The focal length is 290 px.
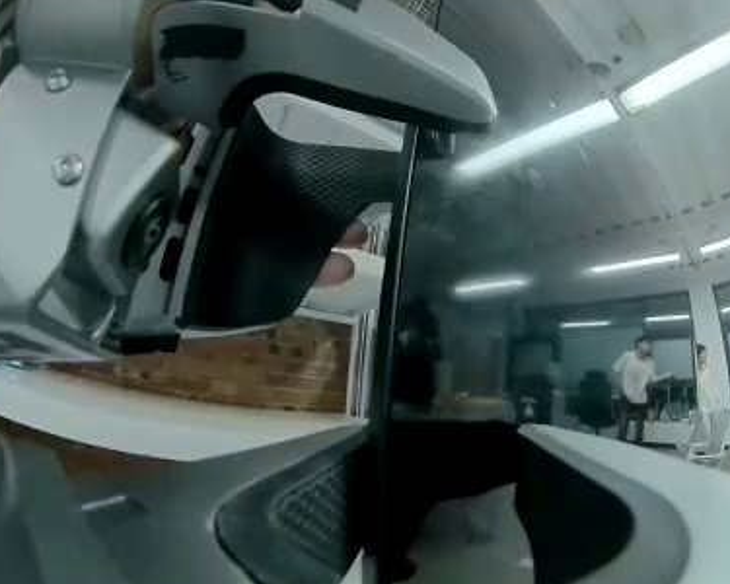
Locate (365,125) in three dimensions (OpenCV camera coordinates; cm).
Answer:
(-1.8, -49.2, 81.6)

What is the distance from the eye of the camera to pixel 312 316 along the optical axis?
4.243ft

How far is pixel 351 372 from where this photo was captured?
48.49 inches

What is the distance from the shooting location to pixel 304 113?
79.6cm

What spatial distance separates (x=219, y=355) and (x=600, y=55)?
2423mm

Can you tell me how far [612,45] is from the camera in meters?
0.939

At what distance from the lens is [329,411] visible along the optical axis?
123.1 cm

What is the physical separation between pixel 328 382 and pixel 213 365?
1.508ft

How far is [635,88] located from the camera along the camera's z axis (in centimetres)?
83.2

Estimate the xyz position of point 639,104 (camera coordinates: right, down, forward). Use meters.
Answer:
(1.306, -0.979, 0.891)

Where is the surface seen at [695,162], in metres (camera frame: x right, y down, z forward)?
(2.658, -1.127, 1.316)

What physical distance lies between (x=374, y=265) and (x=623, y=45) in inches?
74.12

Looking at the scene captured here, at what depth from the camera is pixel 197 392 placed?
105.5 centimetres

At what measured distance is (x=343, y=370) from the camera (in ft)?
4.253

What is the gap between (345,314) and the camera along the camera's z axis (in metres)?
1.296
